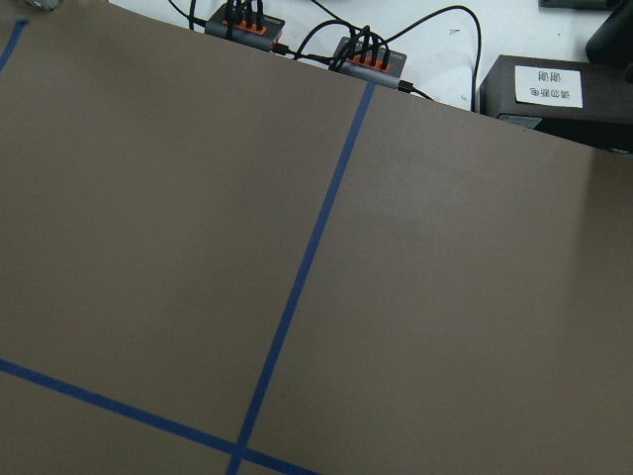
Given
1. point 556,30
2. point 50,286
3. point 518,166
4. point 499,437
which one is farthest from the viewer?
point 556,30

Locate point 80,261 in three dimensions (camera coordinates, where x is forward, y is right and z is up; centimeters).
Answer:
(45.4, -23.6, -2.6)

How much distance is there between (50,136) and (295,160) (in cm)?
26.2

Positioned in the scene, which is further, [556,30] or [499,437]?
[556,30]

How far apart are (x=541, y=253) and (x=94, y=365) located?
44.9 centimetres

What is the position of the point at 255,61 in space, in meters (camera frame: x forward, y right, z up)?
(0.511, -0.069, 0.194)

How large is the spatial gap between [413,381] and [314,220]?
0.602ft

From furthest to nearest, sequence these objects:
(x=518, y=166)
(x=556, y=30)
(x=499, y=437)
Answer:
(x=556, y=30) > (x=518, y=166) > (x=499, y=437)

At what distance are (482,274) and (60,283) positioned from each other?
416mm

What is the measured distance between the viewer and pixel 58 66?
19.95 inches

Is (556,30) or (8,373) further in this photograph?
(556,30)

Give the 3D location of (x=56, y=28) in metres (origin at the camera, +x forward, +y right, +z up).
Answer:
(0.518, -0.297, 0.236)

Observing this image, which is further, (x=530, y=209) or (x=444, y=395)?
(x=530, y=209)

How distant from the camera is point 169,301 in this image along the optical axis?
446 millimetres

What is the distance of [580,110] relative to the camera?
0.539m

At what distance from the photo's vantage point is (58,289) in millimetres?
447

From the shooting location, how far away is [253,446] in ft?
1.361

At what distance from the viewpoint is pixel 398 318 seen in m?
0.444

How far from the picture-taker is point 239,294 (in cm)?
44.8

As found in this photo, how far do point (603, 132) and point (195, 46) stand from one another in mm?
494

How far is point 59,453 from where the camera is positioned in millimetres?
411

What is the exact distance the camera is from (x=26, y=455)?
411mm

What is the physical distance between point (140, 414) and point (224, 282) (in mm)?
141
